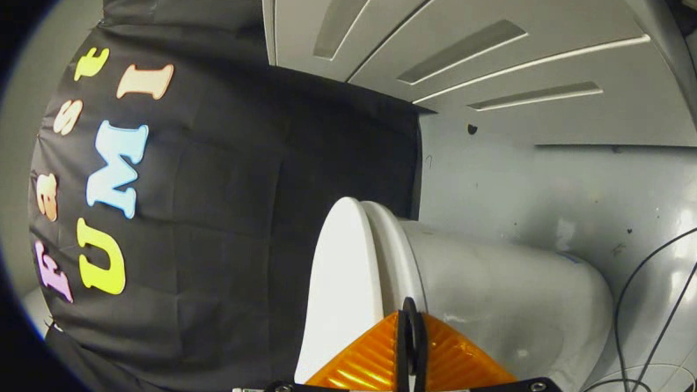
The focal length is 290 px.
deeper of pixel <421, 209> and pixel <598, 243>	pixel <421, 209>
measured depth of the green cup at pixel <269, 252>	can't see any green cup
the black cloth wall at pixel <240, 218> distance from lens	35 inches
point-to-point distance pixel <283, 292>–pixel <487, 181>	29 inches
